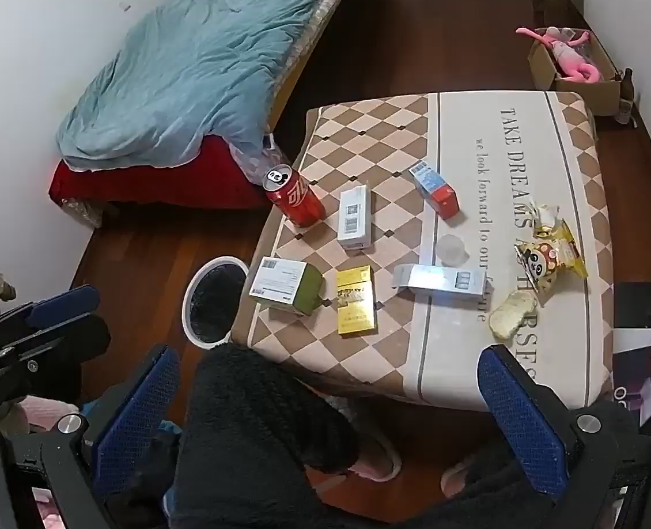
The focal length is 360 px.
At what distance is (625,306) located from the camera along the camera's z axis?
25.72 inches

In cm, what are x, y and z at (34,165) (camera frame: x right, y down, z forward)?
(-166.0, -53.5, 145.9)

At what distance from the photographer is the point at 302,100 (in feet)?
5.24

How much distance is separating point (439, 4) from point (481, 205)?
184.5 cm

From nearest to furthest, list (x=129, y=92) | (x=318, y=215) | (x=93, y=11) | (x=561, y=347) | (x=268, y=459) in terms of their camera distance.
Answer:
(x=561, y=347) → (x=268, y=459) → (x=318, y=215) → (x=129, y=92) → (x=93, y=11)

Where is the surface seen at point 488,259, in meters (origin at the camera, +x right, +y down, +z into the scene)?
(0.232, -0.005, 0.469)

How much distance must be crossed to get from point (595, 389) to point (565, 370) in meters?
0.05

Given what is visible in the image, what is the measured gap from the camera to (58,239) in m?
1.66

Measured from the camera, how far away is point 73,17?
1.43 meters

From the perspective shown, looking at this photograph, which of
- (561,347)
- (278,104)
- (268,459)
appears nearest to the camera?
(561,347)

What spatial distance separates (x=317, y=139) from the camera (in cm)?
73.6

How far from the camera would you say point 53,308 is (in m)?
0.18

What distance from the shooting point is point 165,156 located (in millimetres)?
1049

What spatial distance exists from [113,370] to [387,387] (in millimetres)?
1402

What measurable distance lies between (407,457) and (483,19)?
6.405 feet

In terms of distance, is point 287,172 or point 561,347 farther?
point 287,172

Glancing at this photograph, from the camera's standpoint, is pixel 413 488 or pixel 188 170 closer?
pixel 413 488

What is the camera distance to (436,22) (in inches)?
59.28

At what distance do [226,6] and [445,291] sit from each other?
6.219 ft

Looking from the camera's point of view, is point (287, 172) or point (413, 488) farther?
point (413, 488)

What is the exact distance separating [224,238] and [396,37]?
53.00 inches

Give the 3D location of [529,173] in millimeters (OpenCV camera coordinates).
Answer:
(329, -143, 491)

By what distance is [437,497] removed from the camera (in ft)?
2.28
